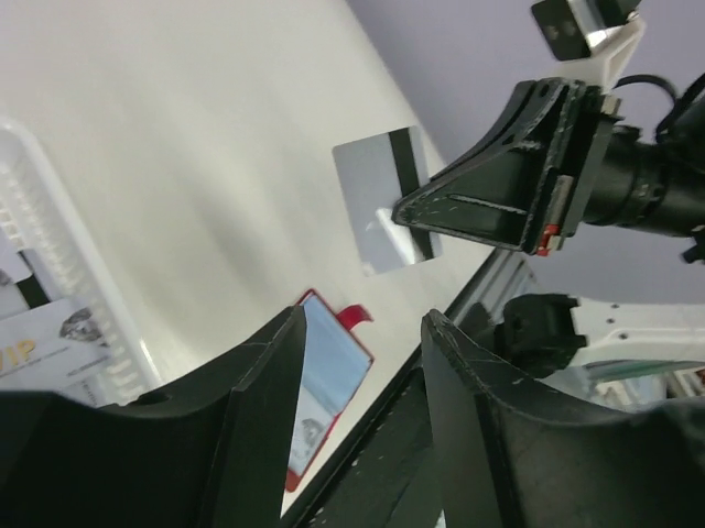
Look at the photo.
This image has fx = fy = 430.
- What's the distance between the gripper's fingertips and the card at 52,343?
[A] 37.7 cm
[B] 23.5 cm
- [B] 23.5 cm
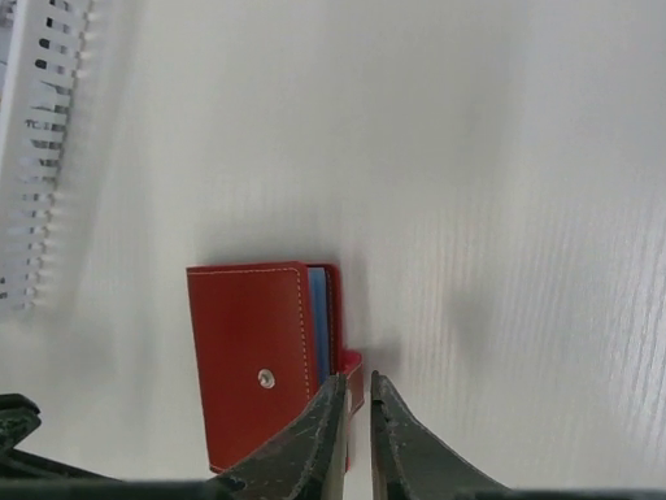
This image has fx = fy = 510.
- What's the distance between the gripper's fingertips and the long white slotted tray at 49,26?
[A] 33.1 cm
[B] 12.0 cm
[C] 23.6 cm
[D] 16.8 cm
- [C] 23.6 cm
